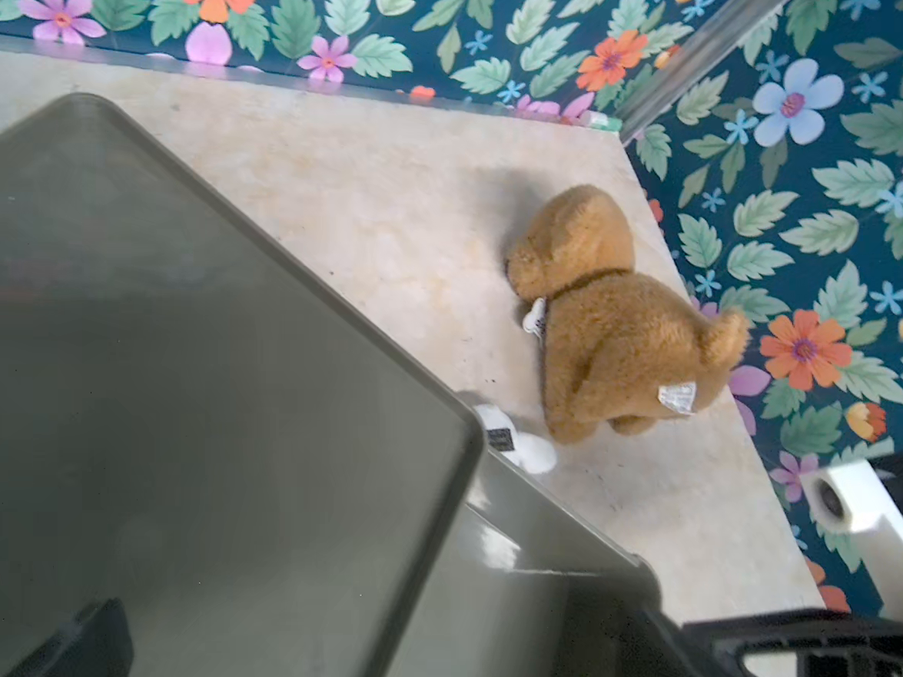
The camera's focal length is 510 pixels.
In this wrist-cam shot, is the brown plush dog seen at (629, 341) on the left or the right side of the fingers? Right.
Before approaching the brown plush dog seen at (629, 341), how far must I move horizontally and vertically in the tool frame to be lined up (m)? 0.208 m to the right; 0.106 m down.
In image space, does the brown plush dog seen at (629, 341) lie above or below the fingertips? Above.
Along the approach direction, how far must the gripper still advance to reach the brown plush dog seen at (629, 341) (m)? 0.313 m.
